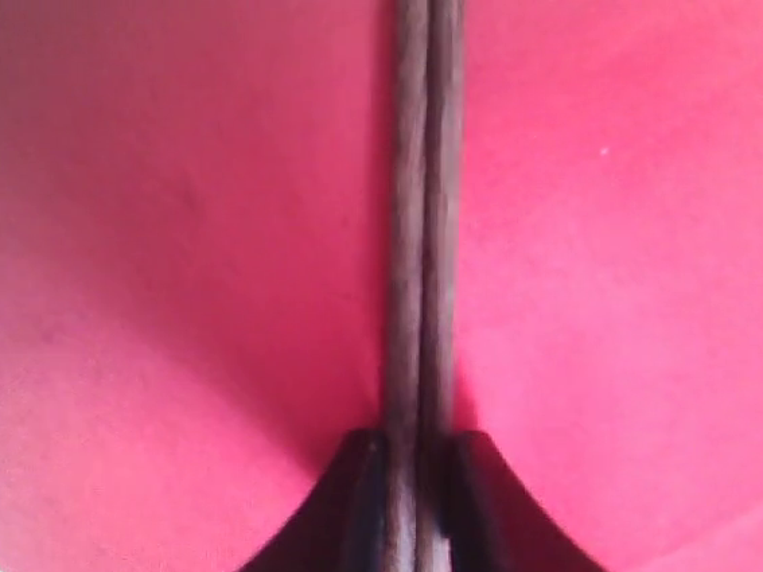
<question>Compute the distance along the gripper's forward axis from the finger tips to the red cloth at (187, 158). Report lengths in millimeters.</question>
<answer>7 mm</answer>
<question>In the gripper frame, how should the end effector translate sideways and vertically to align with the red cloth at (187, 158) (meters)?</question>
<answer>left by 0.036 m; up by 0.055 m</answer>
